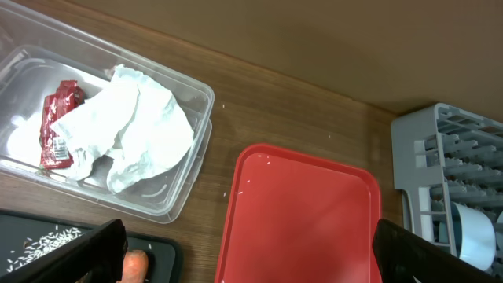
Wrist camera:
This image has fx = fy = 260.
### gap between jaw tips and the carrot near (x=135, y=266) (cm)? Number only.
30.4

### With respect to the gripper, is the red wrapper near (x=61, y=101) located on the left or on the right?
left

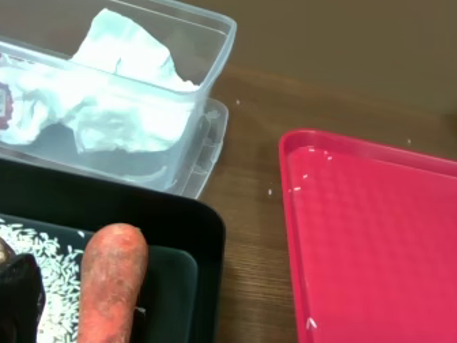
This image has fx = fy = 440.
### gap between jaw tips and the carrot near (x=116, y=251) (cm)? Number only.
18.2

